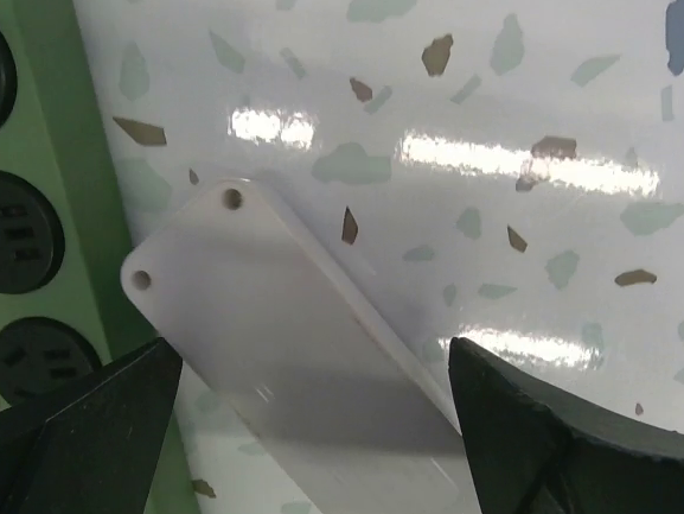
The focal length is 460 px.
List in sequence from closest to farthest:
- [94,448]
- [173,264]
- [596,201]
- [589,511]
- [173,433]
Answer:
1. [589,511]
2. [94,448]
3. [173,264]
4. [596,201]
5. [173,433]

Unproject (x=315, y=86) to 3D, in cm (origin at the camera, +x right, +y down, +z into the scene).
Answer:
(-0.8, -5.3, 14.5)

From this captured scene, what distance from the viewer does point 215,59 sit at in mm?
144

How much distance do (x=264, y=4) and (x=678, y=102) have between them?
0.130m

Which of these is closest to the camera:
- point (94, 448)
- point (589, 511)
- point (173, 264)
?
point (589, 511)

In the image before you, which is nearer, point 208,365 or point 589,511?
point 589,511

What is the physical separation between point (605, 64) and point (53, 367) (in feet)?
0.633

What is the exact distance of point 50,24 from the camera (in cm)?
13.1

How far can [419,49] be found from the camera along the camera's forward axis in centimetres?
14.2

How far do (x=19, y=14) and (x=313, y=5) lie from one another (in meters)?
0.079

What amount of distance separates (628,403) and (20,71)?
224 mm

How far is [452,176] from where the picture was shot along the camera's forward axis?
0.151m

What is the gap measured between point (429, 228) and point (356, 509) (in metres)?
0.096

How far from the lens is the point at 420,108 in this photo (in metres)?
0.146

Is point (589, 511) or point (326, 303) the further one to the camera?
point (326, 303)

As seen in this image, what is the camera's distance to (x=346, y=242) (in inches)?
6.22

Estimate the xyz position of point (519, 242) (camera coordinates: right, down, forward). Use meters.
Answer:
(0.060, -0.005, 0.156)

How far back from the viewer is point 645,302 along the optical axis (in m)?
0.160

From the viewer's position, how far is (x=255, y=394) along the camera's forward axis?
0.139m

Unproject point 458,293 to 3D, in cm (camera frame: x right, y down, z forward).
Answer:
(4.1, 1.3, 16.2)

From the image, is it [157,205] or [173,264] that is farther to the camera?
[157,205]

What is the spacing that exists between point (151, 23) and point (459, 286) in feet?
0.427

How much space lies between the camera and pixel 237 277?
0.130 meters
